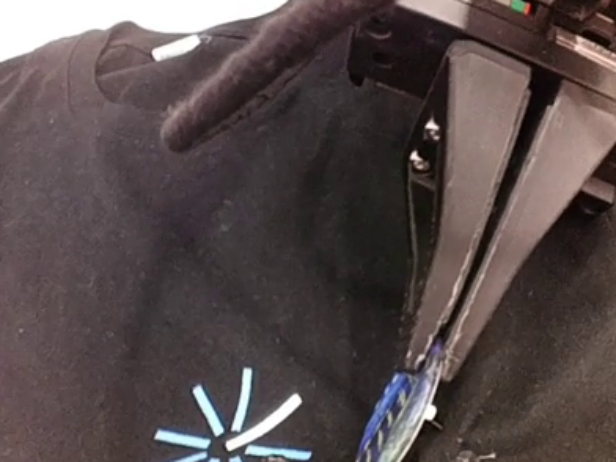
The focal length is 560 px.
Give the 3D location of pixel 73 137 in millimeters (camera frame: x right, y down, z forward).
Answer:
(-128, -49, 280)

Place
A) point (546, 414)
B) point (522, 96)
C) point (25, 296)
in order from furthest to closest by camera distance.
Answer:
point (25, 296) > point (546, 414) > point (522, 96)

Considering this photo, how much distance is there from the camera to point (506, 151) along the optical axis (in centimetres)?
12.3

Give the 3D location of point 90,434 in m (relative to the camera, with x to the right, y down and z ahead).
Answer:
(-0.077, 0.071, 0.176)

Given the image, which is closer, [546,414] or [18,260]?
[546,414]

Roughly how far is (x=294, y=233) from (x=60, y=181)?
13.2 centimetres

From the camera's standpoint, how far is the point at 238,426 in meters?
0.168

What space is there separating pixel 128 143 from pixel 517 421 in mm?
214

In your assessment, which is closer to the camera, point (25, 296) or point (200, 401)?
point (200, 401)

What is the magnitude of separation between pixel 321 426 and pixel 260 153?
12.4 cm

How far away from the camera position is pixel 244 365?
180 mm

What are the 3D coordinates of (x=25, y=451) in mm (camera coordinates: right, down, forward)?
(-104, 81, 176)

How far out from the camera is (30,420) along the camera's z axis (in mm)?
183

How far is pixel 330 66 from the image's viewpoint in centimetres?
26.6

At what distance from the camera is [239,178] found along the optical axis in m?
0.232

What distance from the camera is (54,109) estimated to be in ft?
0.988

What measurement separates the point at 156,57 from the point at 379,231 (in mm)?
190

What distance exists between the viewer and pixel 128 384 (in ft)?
0.607

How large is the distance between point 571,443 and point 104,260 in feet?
0.610

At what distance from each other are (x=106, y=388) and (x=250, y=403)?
5.6cm

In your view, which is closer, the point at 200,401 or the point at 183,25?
the point at 200,401

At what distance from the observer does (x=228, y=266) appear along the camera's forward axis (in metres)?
0.206

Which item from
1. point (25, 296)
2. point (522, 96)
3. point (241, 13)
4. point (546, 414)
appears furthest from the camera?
point (241, 13)
